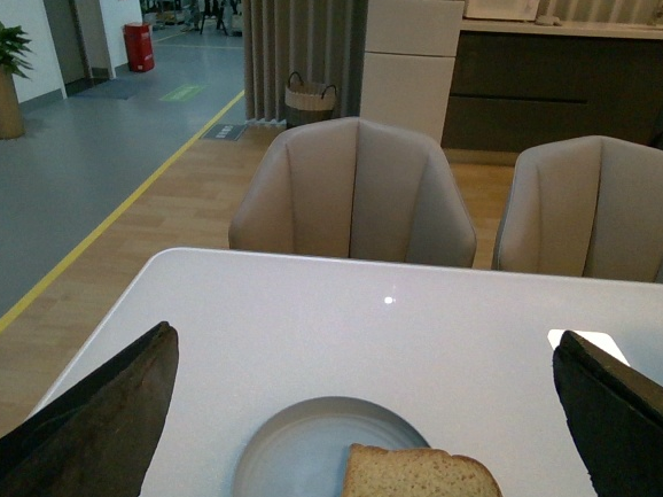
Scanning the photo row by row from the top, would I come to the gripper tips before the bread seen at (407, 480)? Yes
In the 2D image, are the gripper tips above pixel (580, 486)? Yes
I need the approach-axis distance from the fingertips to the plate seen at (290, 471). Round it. 20 centimetres
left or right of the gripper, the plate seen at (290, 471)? Left
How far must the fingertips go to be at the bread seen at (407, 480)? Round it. 36 centimetres
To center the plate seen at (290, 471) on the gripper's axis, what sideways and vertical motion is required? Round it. Left by 4 centimetres, then down by 35 centimetres
